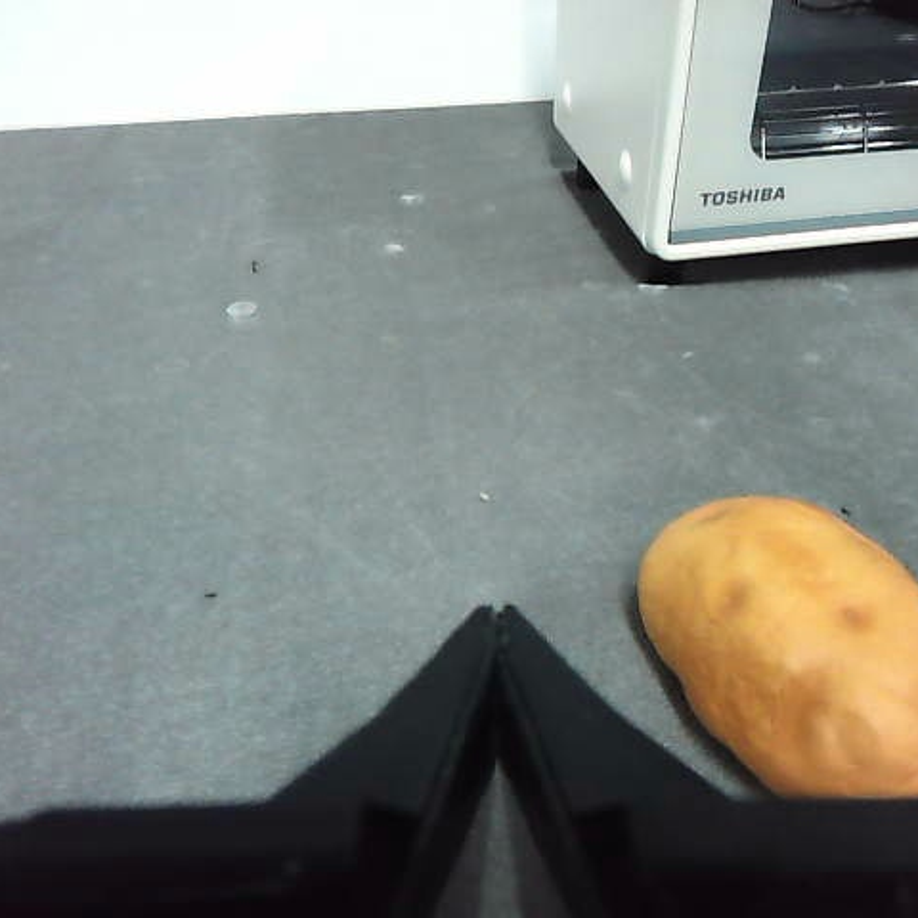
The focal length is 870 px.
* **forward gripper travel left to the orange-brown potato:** 6.3 cm
